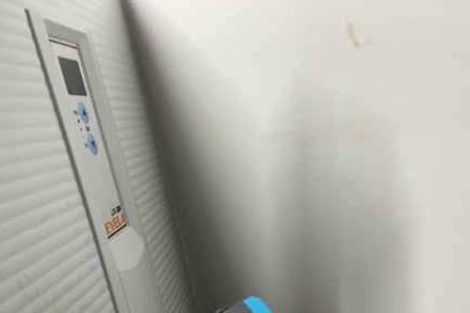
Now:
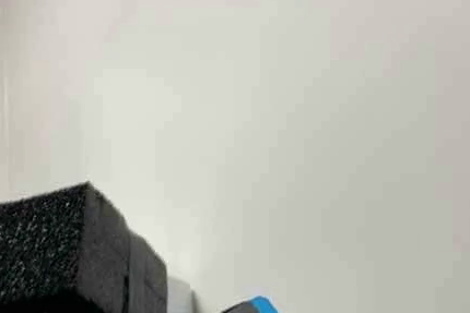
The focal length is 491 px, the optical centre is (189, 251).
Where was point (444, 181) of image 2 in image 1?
out of view
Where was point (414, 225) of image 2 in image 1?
out of view
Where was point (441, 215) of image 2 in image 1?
out of view
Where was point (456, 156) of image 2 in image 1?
out of view
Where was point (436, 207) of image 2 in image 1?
out of view
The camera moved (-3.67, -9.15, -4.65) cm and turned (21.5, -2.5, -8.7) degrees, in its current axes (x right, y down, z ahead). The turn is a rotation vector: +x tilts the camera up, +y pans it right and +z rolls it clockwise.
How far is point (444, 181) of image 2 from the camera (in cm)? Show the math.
Match in image 1: out of view, so can't triangulate
Estimated depth: about 24.0 cm
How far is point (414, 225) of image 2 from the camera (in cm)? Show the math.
Match in image 1: out of view, so can't triangulate
Estimated depth: about 25.2 cm
